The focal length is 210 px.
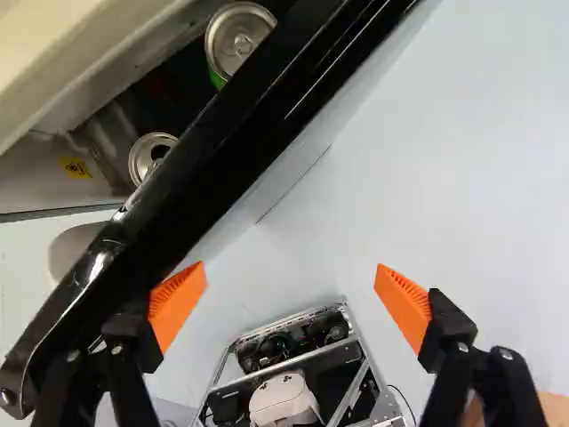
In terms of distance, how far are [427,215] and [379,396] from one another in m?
0.728

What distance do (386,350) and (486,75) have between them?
1.250 meters

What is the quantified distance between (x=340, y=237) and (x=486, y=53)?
37.02 inches

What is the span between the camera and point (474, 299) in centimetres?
96.0

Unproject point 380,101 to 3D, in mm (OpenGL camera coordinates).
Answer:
(356, 483, -852)

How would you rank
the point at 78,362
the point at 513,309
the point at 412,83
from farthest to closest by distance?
1. the point at 513,309
2. the point at 412,83
3. the point at 78,362

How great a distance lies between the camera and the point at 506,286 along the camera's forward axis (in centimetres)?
95.2

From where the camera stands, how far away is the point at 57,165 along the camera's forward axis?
0.231 meters

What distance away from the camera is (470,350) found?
10.5cm

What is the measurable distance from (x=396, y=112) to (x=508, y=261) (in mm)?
837

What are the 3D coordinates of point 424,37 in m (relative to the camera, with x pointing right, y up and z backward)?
(0.517, 0.721, -0.813)

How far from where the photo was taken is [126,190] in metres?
0.322

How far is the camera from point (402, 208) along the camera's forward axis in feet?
2.988

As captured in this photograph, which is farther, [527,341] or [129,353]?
[527,341]

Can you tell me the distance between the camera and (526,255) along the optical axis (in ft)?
3.061

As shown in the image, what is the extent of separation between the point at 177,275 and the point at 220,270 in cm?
82.3

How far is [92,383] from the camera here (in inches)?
3.88

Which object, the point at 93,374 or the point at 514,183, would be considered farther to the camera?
the point at 514,183

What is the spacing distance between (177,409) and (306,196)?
1207mm

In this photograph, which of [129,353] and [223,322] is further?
[223,322]

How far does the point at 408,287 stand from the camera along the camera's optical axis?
14.5 cm

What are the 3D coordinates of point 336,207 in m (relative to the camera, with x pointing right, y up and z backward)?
(0.185, 0.060, -0.896)

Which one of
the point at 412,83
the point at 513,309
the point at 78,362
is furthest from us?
the point at 513,309
